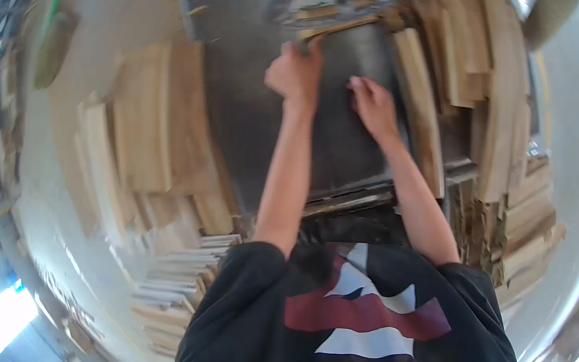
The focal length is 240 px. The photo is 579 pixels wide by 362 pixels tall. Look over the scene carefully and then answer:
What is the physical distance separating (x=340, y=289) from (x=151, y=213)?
50.0 cm

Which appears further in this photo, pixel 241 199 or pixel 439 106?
pixel 241 199

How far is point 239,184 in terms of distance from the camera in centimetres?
55.0

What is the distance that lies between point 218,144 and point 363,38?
39.3 cm

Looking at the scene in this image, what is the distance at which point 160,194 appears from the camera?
0.52m

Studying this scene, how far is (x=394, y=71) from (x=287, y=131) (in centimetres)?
24.6

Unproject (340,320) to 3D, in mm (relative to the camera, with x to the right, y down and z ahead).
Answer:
(59, 167, 248)

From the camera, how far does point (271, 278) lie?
0.30 m

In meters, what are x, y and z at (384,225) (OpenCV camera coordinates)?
(0.204, 0.099, 0.490)

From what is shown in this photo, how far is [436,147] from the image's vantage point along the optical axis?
1.364ft

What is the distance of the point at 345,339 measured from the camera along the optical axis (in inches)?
8.47

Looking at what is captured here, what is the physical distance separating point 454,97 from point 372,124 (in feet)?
0.62

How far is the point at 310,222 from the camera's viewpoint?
561 millimetres

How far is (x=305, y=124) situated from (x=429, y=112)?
0.25 m

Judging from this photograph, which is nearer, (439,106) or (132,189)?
(439,106)

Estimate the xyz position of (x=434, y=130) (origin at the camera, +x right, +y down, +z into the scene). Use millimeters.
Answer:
(286, -95, 404)

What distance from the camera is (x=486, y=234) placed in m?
0.72

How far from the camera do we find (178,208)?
0.55 meters

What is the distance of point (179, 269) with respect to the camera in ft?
3.96

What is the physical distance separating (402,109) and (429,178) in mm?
153
